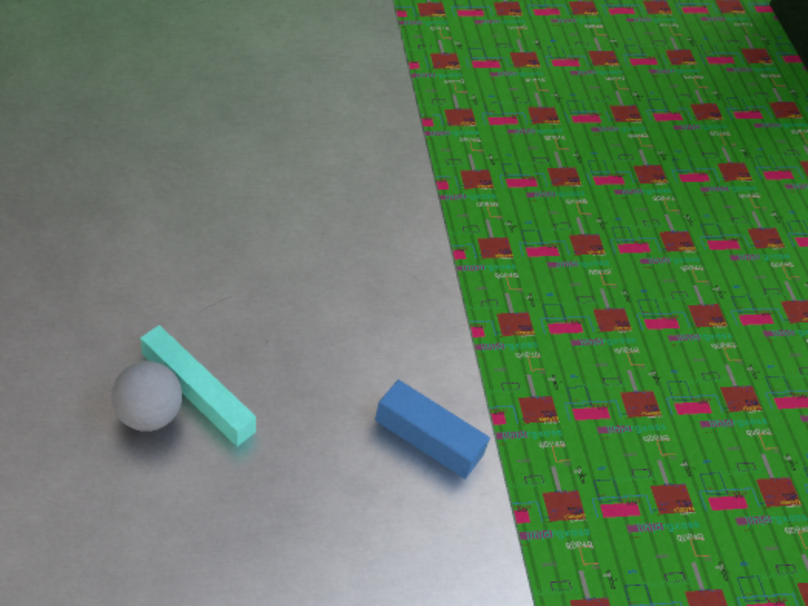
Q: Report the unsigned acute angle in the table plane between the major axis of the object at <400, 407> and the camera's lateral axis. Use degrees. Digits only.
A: 34
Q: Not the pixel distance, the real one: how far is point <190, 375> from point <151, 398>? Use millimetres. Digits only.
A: 39
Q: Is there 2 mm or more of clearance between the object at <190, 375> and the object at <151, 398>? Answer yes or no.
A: Yes
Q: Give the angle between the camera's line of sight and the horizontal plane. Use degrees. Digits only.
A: 51
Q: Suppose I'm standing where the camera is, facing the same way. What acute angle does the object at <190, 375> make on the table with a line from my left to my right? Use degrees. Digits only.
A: 43
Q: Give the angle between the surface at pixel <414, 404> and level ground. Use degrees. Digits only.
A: 0
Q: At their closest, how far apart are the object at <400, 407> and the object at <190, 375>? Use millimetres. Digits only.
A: 70
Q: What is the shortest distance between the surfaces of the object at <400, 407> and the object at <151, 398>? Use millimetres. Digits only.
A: 112
